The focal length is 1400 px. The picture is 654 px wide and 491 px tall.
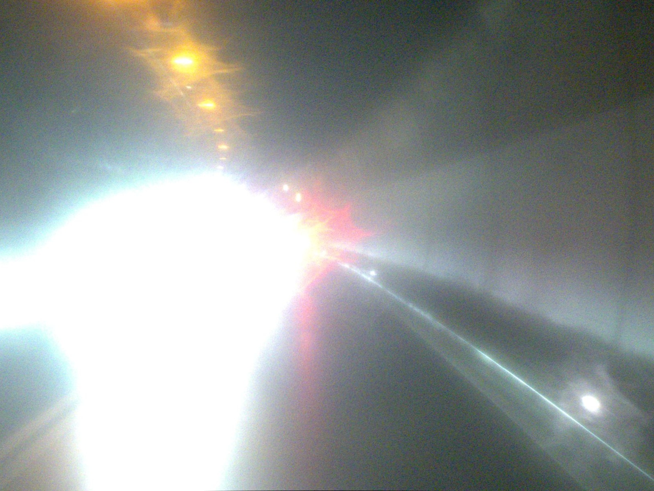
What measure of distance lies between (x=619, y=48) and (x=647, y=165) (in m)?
1.57

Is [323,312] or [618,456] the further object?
[323,312]

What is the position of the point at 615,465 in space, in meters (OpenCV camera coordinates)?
(1.71, 1.29, 8.30)

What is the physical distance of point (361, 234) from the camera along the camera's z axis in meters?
29.5

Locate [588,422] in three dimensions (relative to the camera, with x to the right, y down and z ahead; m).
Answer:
(1.88, 1.26, 10.06)

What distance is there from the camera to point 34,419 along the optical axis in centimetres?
986

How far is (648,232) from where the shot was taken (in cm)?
1407

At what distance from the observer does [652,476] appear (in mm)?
8110

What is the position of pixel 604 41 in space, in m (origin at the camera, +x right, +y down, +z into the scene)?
(3.12, -2.28, 15.76)

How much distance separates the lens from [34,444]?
31.4 ft

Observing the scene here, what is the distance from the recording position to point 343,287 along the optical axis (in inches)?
1164

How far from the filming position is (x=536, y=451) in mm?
10025

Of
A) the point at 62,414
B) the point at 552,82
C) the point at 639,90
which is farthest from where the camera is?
the point at 552,82

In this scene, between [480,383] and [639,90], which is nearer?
[480,383]

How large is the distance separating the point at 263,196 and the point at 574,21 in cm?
1308

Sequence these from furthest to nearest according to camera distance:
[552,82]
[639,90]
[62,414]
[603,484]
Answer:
[552,82], [639,90], [62,414], [603,484]

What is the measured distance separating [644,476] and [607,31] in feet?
27.0

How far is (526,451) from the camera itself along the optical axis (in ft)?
33.4

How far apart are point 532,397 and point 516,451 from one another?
163cm

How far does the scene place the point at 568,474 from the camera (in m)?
8.67

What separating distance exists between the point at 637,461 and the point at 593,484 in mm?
616

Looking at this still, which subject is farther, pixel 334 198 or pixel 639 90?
pixel 334 198

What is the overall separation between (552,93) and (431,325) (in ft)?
11.9
